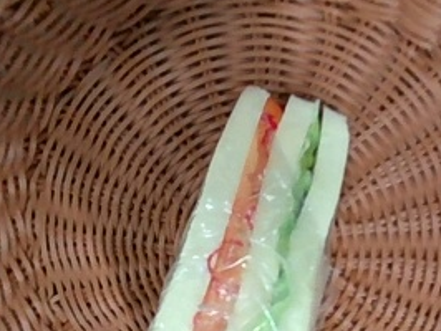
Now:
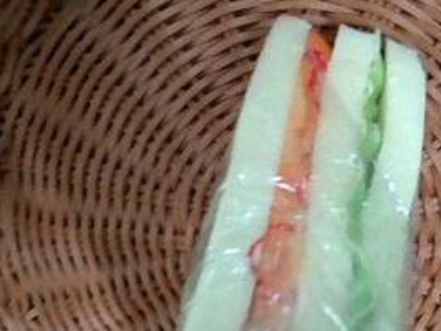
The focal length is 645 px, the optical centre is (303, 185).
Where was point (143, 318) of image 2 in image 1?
[140, 305]
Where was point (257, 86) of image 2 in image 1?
[225, 141]
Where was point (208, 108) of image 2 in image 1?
[193, 150]
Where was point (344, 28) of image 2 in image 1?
[293, 98]
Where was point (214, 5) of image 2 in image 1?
[201, 74]
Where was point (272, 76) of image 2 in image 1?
[236, 134]
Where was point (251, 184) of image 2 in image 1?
[214, 212]
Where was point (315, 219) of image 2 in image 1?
[256, 238]
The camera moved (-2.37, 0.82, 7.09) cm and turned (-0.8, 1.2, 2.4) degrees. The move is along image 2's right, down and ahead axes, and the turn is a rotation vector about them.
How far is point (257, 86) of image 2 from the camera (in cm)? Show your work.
In image 1: (225, 141)
Lens distortion: small
Without the rotation = (225, 141) rotated by (0.8, -1.2, -2.4) degrees = (209, 135)
Parallax in y = 135 − 86 = 49 px
Pixels from centre = 135 − 185 = -50 px
Depth = (focal length × move down − pixels from centre × move ahead) ÷ parallax = (645 × 0.82 − (-50) × 7.09) ÷ 49 = (528.9 − (-354.5)) ÷ 49 = 883.4 ÷ 49 = 18.0 cm
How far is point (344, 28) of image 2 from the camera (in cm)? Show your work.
In image 1: (293, 98)
Lens distortion: small
Without the rotation = (293, 98) rotated by (0.8, -1.2, -2.4) degrees = (276, 90)
Parallax in x = 276 − 344 = -68 px
Pixels from centre = 276 − 303 = -27 px
Depth = (focal length × move right − pixels from centre × move ahead) ÷ parallax = (645 × (-2.37) − (-27) × 7.09) ÷ (-68) = (-1528.65 − (-191.43)) ÷ (-68) = -1337.22 ÷ (-68) = 19.7 cm
